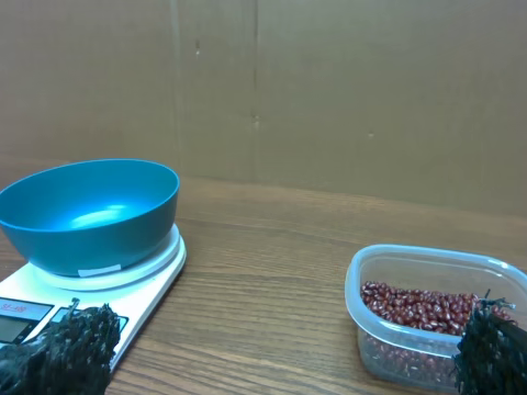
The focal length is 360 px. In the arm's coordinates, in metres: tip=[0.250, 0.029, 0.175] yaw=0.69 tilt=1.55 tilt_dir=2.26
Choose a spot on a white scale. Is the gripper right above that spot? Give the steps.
White scale: pixel (26, 303)
Where the gripper would land: below the picture
Offset right in the picture ≈ -0.233 m
Offset up in the picture ≈ 0.176 m
Picture right, in the arm's axes = (cos(yaw), sin(yaw)) = (cos(0.69), sin(0.69)) = (0.771, 0.637)
Picture up, in the arm's axes = (-sin(yaw), cos(yaw)) = (-0.637, 0.771)
Move = offset right · picture right + offset up · picture up = -0.233 · (0.771, 0.637) + 0.176 · (-0.637, 0.771) = (-0.292, -0.013) m
New position = tip + move = (0.250, 0.029) + (-0.292, -0.013) = (-0.042, 0.016) m
Length of the move = √((-0.292)² + (-0.013)²) = 0.292 m
Lined up (within 0.02 m)? 0.292 ≥ 0.02, so no
